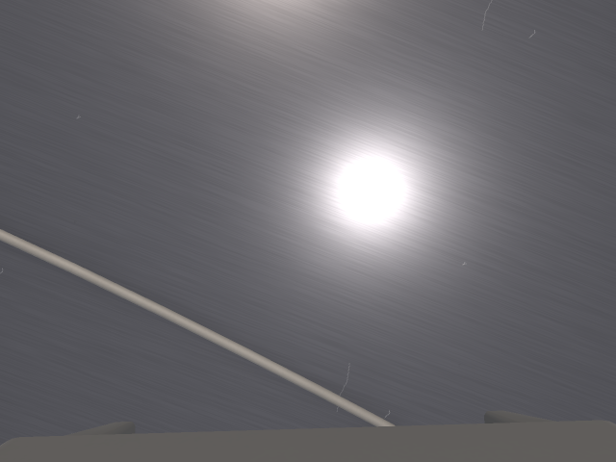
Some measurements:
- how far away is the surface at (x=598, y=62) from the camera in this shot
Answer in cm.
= 17.7
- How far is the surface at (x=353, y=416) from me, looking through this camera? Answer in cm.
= 17.6
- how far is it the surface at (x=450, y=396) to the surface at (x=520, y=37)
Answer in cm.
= 16.0
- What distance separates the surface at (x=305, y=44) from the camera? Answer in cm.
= 17.2
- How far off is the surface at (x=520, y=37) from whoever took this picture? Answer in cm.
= 17.6
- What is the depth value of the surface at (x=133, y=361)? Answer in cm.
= 17.2
